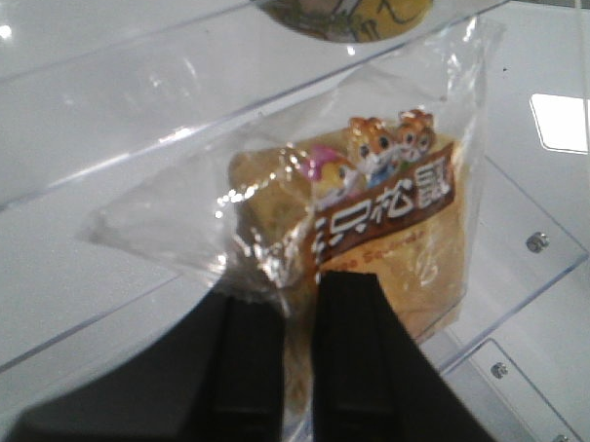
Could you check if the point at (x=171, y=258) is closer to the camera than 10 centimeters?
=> no
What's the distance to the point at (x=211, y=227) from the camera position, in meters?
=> 0.110 meters
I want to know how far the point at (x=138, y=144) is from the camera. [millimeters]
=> 360 millimeters
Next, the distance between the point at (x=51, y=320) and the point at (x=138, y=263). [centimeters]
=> 5.7 centimeters
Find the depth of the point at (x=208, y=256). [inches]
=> 4.2 inches
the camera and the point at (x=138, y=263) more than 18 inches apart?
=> no
